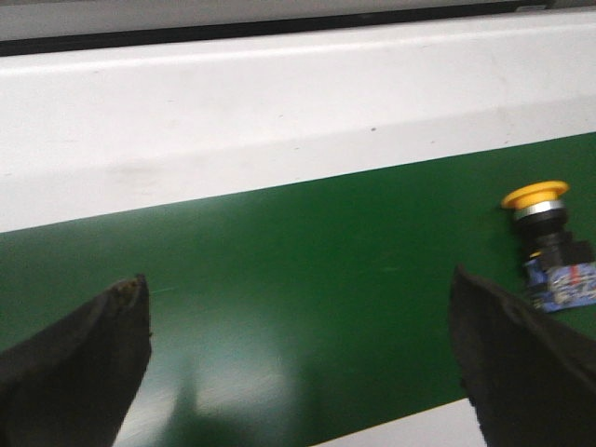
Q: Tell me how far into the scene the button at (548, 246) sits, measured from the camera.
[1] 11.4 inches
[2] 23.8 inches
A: [1] 11.4 inches
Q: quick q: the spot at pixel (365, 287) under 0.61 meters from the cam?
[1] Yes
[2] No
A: [1] Yes
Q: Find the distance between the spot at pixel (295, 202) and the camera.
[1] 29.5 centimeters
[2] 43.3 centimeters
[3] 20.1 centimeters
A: [1] 29.5 centimeters
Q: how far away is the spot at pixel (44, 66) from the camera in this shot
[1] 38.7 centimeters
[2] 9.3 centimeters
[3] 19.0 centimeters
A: [1] 38.7 centimeters
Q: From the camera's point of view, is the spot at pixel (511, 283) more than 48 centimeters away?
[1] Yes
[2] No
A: [2] No
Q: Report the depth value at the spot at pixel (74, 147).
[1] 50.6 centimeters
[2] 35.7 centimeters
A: [2] 35.7 centimeters
